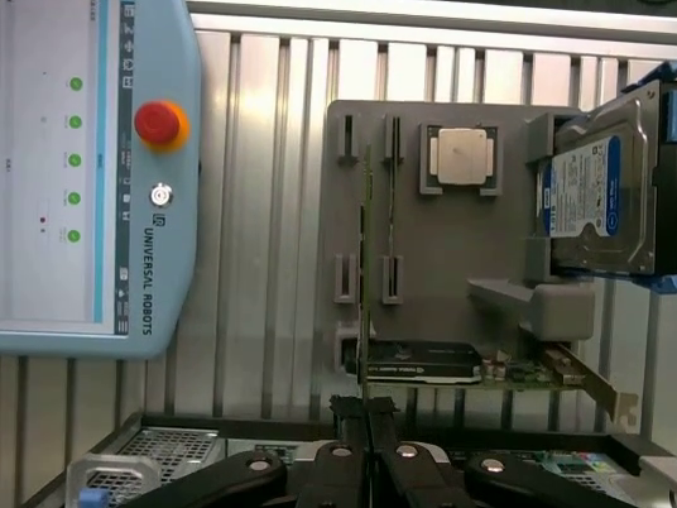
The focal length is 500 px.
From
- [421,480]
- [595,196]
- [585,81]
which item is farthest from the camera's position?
[585,81]

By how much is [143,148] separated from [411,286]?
0.228 m

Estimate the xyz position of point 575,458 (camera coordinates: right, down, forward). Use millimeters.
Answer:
(184, 159, 381)

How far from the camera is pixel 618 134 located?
0.283 metres

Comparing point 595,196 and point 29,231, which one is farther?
point 29,231

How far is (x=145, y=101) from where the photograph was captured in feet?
1.192

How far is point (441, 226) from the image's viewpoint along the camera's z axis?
15.66 inches

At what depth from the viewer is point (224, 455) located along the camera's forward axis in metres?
0.375

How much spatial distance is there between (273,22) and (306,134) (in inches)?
3.72

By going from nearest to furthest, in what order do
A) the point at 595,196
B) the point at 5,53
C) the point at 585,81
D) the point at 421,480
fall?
the point at 421,480 < the point at 595,196 < the point at 5,53 < the point at 585,81

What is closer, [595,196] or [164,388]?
[595,196]

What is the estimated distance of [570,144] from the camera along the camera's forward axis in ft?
1.115

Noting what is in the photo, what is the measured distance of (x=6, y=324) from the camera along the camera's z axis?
1.230 feet

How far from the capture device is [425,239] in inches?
15.65

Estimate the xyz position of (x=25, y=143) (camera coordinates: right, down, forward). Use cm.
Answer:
(-23.2, -8.2, 36.8)

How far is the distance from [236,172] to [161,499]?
1.117 feet

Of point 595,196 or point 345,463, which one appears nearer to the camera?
point 345,463

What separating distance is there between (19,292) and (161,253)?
0.114 metres

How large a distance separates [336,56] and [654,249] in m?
0.276

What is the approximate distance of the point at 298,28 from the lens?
0.402 m

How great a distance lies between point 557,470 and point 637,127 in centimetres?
24.7

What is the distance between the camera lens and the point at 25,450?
0.404 m

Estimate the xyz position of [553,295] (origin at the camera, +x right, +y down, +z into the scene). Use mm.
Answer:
(115, 22, 263)
